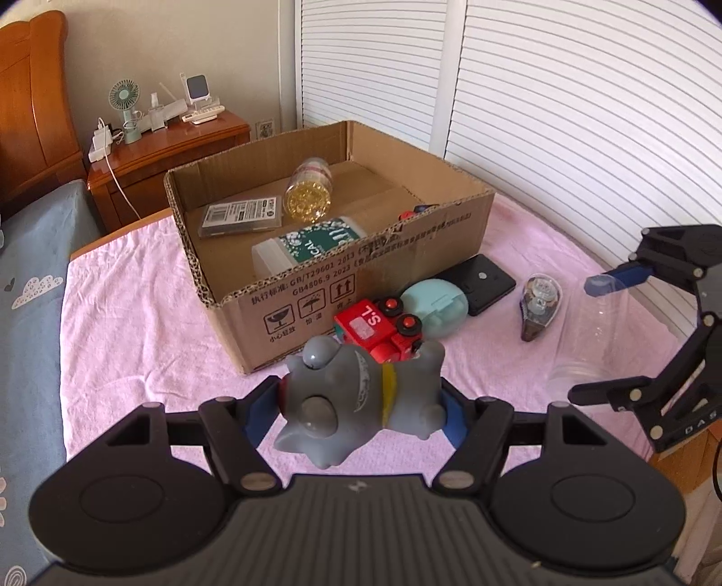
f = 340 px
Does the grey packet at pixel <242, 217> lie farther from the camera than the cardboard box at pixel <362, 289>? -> yes
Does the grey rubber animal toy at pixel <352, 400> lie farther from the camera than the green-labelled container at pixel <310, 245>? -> no
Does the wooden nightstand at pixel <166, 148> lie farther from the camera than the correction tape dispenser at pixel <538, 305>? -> yes
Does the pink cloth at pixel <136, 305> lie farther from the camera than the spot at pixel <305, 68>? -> no
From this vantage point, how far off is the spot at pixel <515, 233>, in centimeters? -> 36.0cm
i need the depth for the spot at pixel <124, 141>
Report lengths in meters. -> 0.768m
